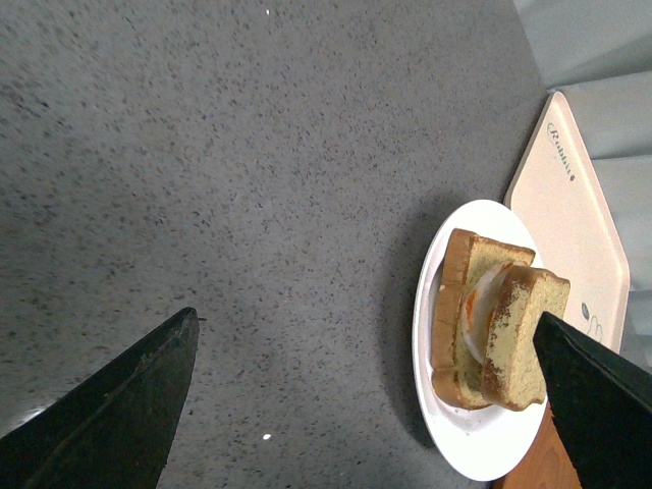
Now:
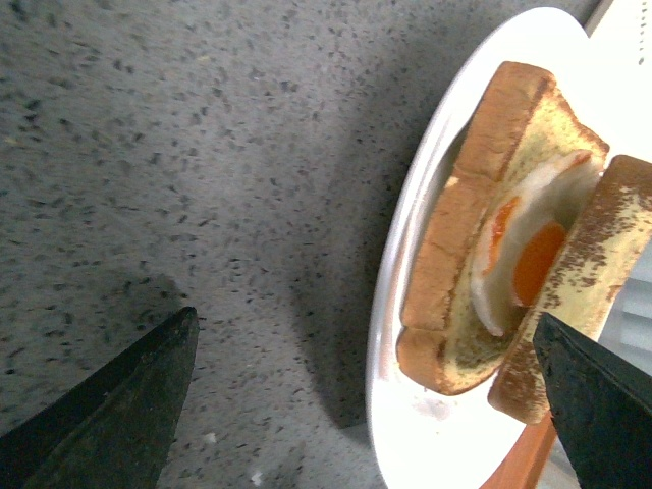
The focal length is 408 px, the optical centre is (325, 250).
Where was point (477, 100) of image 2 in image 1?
[444, 248]
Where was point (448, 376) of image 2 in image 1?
[464, 394]
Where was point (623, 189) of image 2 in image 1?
[513, 282]
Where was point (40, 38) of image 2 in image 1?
[292, 268]
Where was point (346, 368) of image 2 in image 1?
[406, 394]
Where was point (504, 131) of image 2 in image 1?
[460, 261]
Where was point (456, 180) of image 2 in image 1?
[444, 286]
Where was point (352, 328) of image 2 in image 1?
[405, 371]
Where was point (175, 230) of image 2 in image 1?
[329, 325]
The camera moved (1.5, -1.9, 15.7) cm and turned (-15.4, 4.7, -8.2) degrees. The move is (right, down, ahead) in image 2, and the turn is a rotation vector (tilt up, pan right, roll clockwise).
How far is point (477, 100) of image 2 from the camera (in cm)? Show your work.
Same point in image 1: (444, 248)
Lens distortion: small
Without the rotation = (444, 248) rotated by (15.4, -4.7, 8.2) degrees = (419, 152)
Disparity in x = 419 - 477 = -58 px
Pixels from centre = 419 - 325 = 94 px
Depth = (focal length × move right - pixels from centre × move ahead) / disparity = (408 × 1.5 - 94 × 15.7) / (-58) = (612 - 1475.8) / (-58) = -863.8 / (-58) = 14.9 cm
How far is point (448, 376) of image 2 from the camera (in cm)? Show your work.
Same point in image 1: (464, 394)
Lens distortion: small
Without the rotation = (464, 394) rotated by (15.4, -4.7, 8.2) degrees = (408, 292)
Disparity in y = 292 - 376 = -84 px
Pixels from centre = 292 - 250 = 42 px
Depth = (focal length × move down - pixels from centre × move ahead) / disparity = (408 × (-1.9) - 42 × 15.7) / (-84) = (-775.2 - 659.4) / (-84) = -1434.6 / (-84) = 17.1 cm
